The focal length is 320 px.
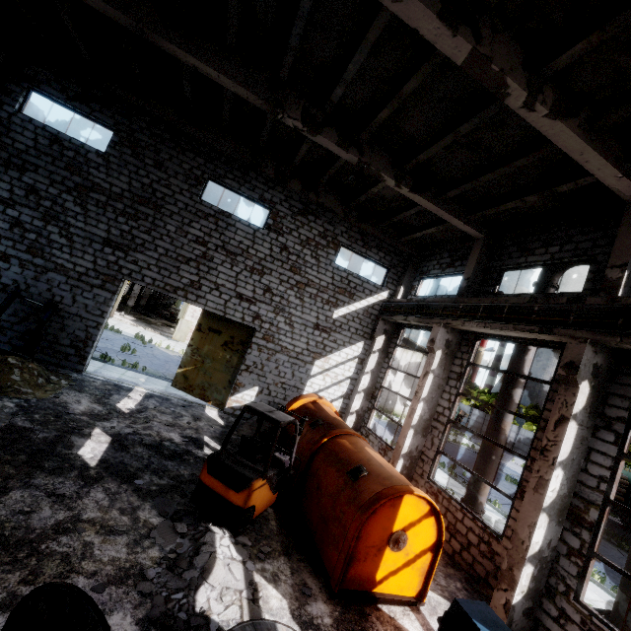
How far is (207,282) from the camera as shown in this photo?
13.1m

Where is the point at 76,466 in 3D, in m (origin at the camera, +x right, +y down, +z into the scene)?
(-5.08, 3.21, 6.70)

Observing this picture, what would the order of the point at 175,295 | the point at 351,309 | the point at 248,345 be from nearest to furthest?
the point at 175,295 < the point at 248,345 < the point at 351,309

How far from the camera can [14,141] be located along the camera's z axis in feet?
36.0

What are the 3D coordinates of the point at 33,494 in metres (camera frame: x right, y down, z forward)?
(-5.02, 3.18, 5.61)

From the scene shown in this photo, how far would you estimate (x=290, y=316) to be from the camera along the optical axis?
14.3m

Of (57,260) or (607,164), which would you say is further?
(57,260)

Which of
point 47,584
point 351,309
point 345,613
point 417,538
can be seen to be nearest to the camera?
point 47,584

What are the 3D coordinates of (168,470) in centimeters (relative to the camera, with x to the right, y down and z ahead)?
(-364, 384, 780)

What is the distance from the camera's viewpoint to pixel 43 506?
544cm

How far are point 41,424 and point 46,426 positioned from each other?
131 millimetres

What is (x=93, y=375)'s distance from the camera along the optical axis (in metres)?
12.2

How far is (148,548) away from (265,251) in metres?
10.8

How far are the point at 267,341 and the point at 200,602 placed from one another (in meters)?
9.79

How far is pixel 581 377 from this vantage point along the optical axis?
6.79 meters

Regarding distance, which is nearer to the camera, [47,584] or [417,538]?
[47,584]

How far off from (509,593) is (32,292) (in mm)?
16372

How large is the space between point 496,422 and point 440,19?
10.4 meters

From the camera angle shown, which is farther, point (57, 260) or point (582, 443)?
point (57, 260)

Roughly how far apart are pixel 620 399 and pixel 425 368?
5.31 metres

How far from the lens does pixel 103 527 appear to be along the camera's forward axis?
212 inches

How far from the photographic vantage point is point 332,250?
1478 cm

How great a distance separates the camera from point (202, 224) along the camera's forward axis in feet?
42.6
